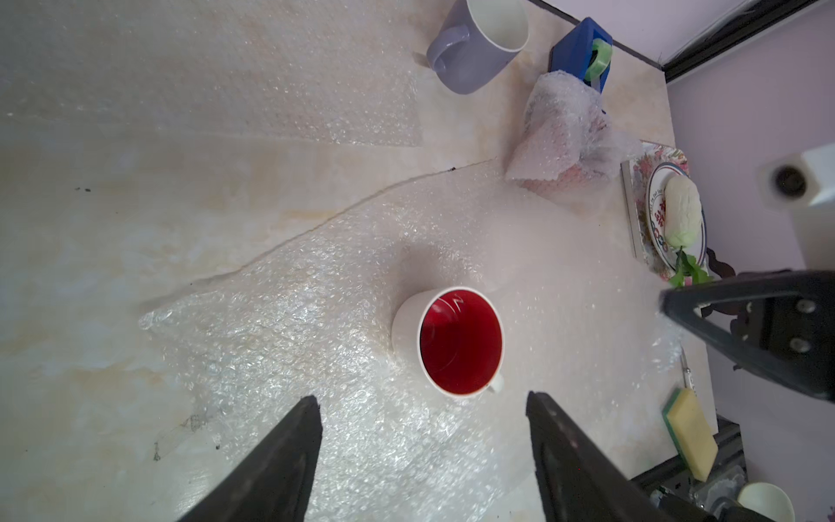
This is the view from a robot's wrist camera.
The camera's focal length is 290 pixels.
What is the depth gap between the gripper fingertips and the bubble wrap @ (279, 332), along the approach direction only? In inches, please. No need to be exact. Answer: In the pointing direction, the distance still to close between the jaws and the bubble wrap @ (279, 332) is 6 inches.
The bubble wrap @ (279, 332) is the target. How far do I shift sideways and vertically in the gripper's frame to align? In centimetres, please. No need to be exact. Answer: The alignment correction needed for the bubble wrap @ (279, 332) in the gripper frame is 12 centimetres to the left and 9 centimetres down.
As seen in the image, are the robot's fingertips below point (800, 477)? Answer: No.
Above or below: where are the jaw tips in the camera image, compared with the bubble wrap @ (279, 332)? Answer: In the camera image, the jaw tips are below the bubble wrap @ (279, 332).
